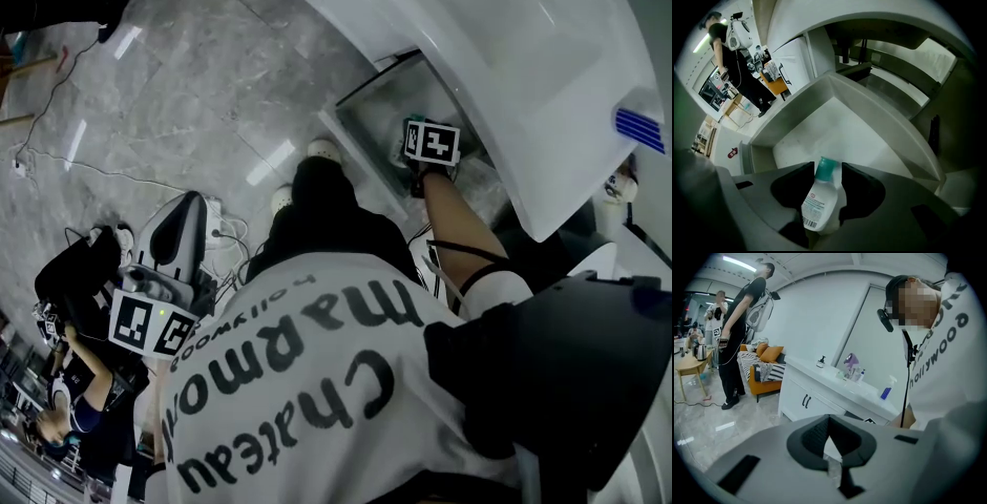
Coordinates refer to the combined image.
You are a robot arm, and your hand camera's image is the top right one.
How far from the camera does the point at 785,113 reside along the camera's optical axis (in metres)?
0.129

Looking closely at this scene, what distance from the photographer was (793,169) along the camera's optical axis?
68 mm

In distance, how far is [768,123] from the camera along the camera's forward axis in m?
0.119

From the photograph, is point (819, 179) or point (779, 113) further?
point (779, 113)

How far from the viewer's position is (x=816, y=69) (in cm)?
12.3

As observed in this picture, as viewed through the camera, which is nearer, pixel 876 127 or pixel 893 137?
pixel 893 137

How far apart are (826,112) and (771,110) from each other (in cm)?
126.7

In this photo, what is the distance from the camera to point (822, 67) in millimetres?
126

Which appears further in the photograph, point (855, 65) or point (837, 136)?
point (855, 65)

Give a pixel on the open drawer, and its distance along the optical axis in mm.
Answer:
[869, 115], 110 mm

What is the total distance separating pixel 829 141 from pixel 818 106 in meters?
0.083

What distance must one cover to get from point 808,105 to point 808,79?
2.34 inches

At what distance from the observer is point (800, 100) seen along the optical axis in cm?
13.1

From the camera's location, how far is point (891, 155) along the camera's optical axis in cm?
10.3

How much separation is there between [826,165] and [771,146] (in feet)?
0.525

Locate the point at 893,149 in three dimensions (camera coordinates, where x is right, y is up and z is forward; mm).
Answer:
(112, -40, 103)

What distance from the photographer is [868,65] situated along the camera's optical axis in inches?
7.90

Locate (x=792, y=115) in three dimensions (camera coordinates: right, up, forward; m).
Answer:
(-0.076, 0.024, 0.141)
